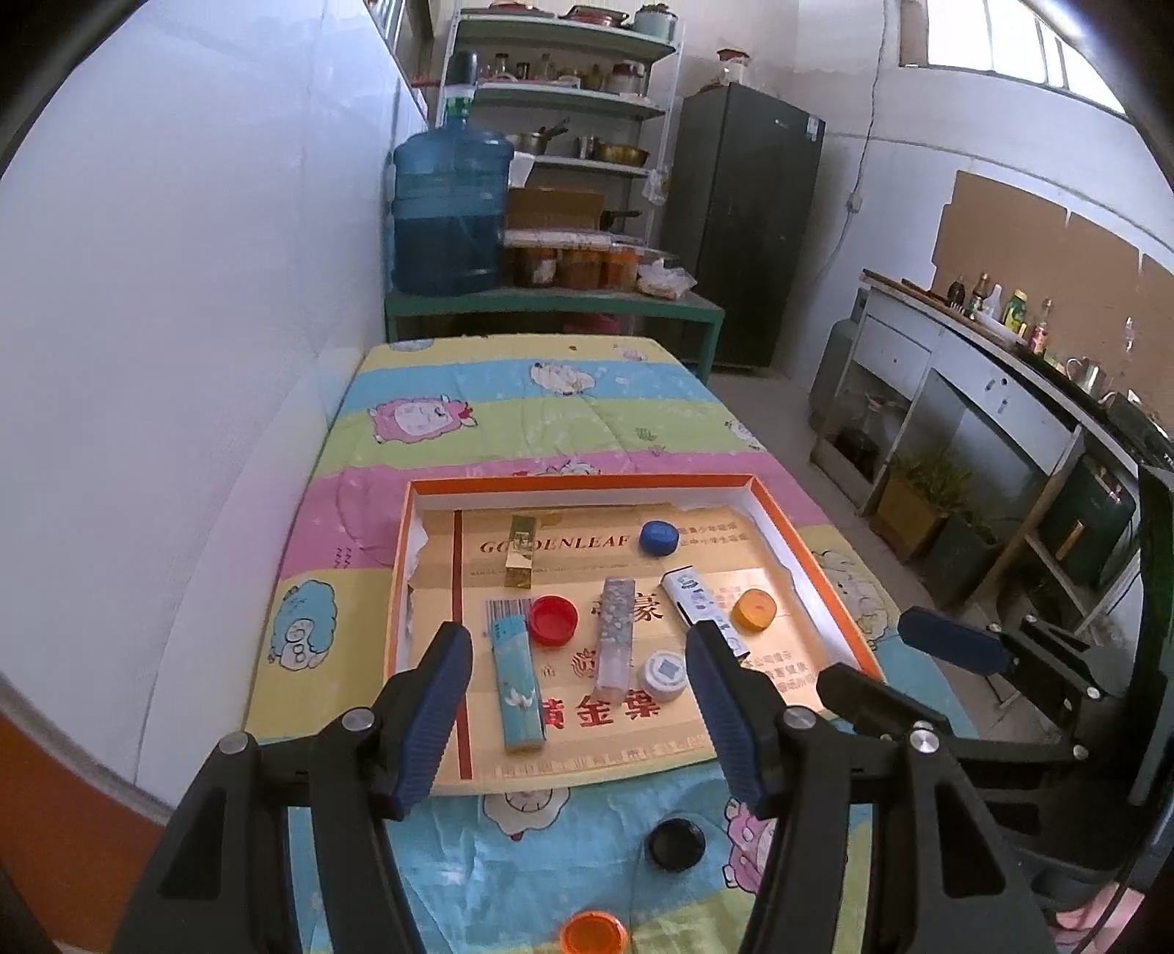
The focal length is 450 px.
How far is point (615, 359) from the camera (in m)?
0.668
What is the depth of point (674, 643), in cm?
28.0
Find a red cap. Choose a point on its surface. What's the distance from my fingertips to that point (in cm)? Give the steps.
Where the fingertips would meet: at (580, 629), depth ~ 13.1 cm
Red cap: at (552, 621), depth ~ 27.5 cm
Forward = object depth - fingertip depth = 27.5 - 13.1 = 14.4 cm
Right of the fingertips ~ -1.8 cm
Down from the fingertips ~ 3.3 cm
Total distance = sqrt(forward**2 + right**2 + down**2) = sqrt(14.4**2 + (-1.8)**2 + 3.3**2) = 14.9 cm
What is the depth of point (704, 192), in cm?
155.9
